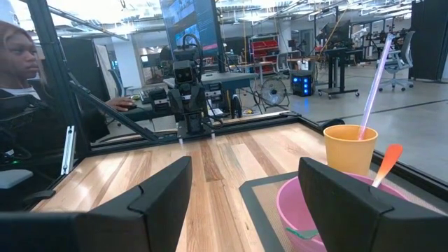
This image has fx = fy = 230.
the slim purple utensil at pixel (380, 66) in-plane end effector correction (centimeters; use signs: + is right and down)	[25.3, -1.7]
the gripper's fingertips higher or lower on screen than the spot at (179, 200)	higher
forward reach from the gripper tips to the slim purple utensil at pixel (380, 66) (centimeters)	30.1
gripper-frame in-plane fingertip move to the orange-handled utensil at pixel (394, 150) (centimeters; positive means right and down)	[22.6, 8.6]
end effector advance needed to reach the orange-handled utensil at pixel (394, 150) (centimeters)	18.8
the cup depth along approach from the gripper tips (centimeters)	23.2
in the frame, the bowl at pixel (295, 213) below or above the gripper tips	below
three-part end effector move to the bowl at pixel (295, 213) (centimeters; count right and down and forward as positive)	[8.7, 16.7, 15.7]
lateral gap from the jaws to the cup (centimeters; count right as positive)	18.8
